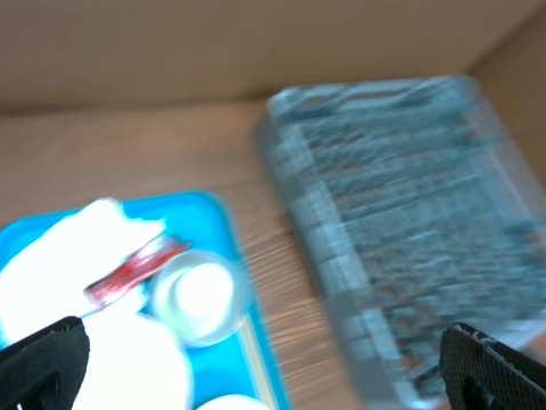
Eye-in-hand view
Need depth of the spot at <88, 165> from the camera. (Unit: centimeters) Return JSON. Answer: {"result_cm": 52.8}
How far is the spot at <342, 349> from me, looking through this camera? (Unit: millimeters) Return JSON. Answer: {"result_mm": 548}
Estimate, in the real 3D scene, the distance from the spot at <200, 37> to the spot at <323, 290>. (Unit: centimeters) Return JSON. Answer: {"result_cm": 40.4}
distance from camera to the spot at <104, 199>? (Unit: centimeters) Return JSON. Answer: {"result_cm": 51.7}
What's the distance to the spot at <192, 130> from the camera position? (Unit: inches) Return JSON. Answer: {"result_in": 24.5}
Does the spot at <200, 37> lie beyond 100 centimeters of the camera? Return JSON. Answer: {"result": false}
